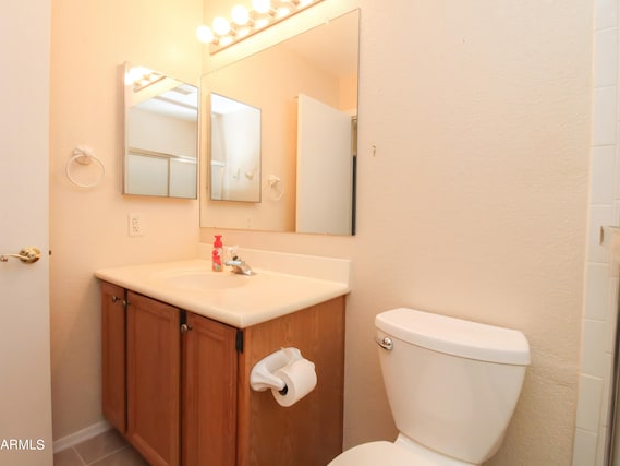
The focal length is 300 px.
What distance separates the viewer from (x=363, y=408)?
120 centimetres

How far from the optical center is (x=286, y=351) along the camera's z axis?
95 cm

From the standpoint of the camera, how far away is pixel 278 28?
1.49 m

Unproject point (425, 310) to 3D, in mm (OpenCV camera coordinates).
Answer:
(403, 269, 1053)

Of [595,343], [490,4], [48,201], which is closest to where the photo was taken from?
[595,343]

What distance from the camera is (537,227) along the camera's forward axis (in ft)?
2.80

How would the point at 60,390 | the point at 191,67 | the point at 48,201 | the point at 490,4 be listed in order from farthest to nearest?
the point at 191,67 > the point at 60,390 > the point at 48,201 > the point at 490,4

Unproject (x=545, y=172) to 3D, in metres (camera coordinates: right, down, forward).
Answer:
(0.66, -0.17, 0.84)

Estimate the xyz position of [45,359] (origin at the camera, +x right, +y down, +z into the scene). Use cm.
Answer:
(-103, 49, 120)

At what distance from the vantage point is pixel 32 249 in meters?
1.13

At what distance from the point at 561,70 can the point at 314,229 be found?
37.5 inches

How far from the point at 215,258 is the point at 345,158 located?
2.63 feet

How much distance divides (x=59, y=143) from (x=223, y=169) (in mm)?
722

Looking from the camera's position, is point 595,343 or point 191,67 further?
point 191,67

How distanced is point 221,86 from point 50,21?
0.73 meters

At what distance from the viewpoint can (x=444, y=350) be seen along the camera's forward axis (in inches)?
31.2

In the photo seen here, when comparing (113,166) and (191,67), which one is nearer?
(113,166)

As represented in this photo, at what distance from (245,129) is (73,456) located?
67.8 inches

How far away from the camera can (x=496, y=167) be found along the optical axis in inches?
35.9

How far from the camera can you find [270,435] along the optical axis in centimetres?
94

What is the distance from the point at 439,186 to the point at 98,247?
5.02ft

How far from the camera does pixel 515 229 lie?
89 cm
